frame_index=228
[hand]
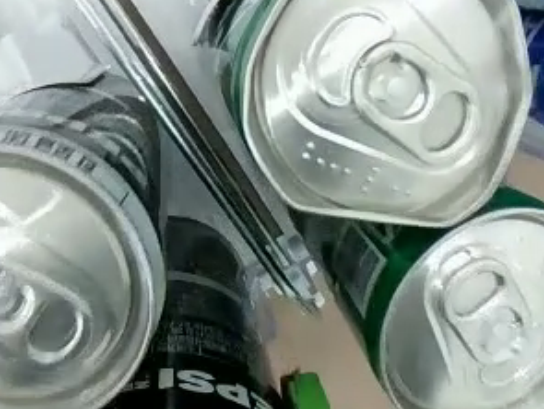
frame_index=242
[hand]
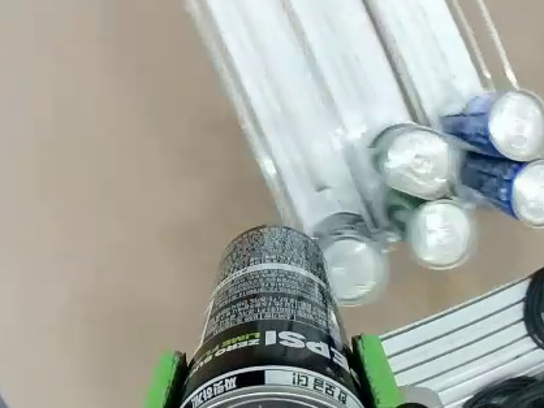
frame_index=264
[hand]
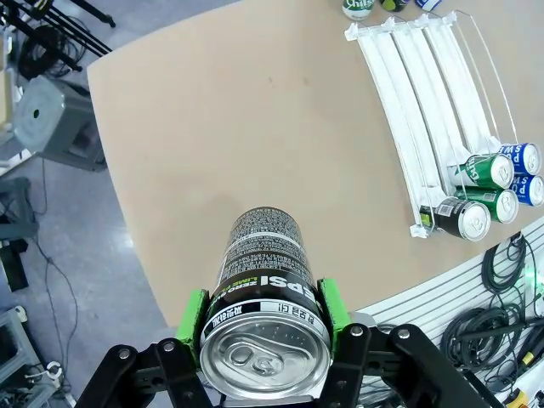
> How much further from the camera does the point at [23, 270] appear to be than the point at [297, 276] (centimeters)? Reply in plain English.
The gap is 126.5 cm.
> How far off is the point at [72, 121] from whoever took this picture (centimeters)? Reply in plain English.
Close to 96.9 cm.
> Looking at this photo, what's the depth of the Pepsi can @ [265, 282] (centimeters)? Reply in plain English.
I'd say 12.3 cm.
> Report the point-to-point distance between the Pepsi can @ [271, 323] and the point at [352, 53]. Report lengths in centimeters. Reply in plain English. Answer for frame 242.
~36.1 cm
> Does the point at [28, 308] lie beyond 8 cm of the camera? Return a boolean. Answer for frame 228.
true
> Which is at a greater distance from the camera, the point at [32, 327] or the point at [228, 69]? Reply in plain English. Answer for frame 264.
the point at [32, 327]
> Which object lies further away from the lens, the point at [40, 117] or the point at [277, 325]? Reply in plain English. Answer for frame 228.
The point at [277, 325] is the farther one.
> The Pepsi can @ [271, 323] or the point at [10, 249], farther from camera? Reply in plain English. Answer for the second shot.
The farther one is the point at [10, 249].
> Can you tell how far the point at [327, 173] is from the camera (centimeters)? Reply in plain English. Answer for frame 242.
Approximately 45.3 cm.
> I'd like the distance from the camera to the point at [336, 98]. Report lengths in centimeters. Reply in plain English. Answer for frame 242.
That's 44.2 cm.
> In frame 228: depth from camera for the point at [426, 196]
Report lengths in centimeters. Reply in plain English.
It's 11.5 cm away.
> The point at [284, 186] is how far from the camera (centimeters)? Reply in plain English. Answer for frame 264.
49.8 cm from the camera.
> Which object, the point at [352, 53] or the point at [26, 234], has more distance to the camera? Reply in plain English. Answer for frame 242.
The point at [26, 234] is the farther one.
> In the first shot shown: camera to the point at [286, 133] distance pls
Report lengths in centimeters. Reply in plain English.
That's 10.9 cm.
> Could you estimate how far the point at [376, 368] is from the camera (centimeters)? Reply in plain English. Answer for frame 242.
Approximately 12.3 cm.
